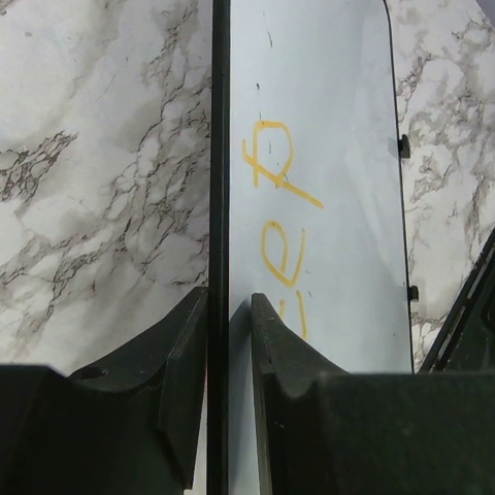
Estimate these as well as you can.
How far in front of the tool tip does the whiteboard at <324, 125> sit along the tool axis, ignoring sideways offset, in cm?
13.0 cm
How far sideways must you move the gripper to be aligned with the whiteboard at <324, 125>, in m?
right 0.054 m
